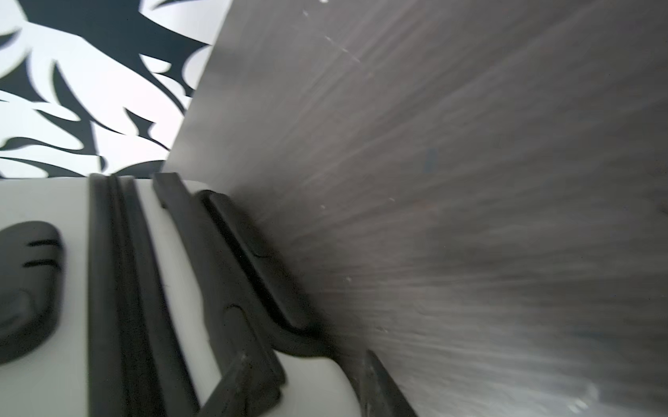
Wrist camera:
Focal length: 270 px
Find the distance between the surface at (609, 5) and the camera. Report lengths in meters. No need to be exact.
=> 0.08m.
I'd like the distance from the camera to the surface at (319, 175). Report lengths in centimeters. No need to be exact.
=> 18cm.
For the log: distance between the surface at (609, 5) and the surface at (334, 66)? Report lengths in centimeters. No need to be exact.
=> 11cm.
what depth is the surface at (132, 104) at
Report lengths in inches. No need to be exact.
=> 16in.
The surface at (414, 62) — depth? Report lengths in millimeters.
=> 126mm.
